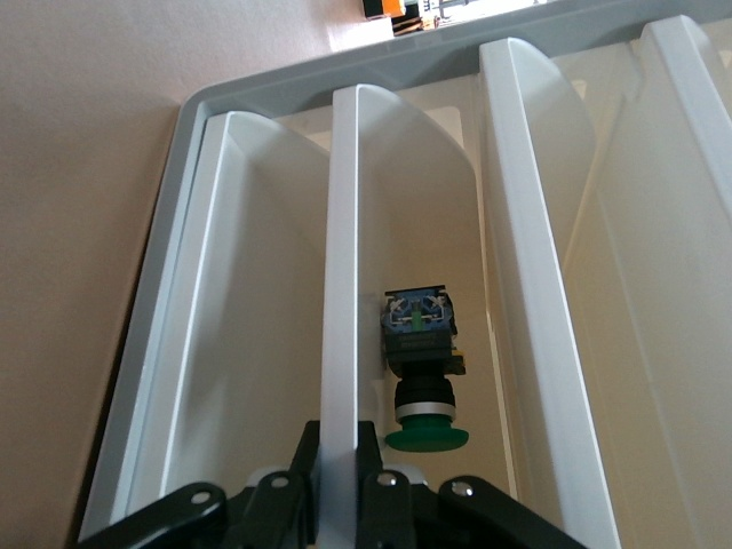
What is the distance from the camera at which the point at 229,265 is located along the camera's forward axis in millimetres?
204

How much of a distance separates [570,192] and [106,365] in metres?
0.26

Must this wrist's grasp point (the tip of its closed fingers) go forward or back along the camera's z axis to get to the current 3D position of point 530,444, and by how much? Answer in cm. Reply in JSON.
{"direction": "back", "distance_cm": 2.4}

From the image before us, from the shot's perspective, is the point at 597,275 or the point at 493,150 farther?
the point at 597,275

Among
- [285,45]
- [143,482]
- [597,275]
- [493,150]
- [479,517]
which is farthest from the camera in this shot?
[285,45]

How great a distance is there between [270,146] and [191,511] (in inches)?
7.09

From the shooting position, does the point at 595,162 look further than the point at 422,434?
Yes

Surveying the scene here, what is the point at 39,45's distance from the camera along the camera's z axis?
5.83 inches

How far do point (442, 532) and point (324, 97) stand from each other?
0.623 feet

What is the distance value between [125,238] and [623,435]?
28.1cm

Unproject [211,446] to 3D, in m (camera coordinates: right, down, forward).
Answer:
(-0.064, 0.067, 0.177)

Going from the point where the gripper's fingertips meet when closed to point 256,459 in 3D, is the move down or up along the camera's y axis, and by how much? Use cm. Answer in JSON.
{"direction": "down", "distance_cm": 2.3}

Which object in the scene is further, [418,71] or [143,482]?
[418,71]

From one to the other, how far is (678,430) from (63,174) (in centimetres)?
26.8

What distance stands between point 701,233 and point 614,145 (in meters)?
0.09

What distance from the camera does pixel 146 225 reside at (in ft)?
0.62

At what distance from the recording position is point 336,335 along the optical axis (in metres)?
0.15

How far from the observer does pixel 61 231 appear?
148 mm

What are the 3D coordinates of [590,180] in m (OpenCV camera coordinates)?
(0.130, -0.058, 0.258)

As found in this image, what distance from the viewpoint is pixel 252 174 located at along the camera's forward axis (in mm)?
235

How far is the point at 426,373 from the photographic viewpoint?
0.21 m

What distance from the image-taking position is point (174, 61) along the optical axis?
0.22m

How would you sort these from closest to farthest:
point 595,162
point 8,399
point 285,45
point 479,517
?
1. point 479,517
2. point 8,399
3. point 595,162
4. point 285,45

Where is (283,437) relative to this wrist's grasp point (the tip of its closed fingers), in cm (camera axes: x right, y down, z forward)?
(-3.6, 2.2, 7.2)

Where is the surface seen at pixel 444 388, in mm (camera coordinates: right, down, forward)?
(36, 52, 212)

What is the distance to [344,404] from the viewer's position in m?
0.14

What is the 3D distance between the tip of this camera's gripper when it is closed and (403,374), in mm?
61
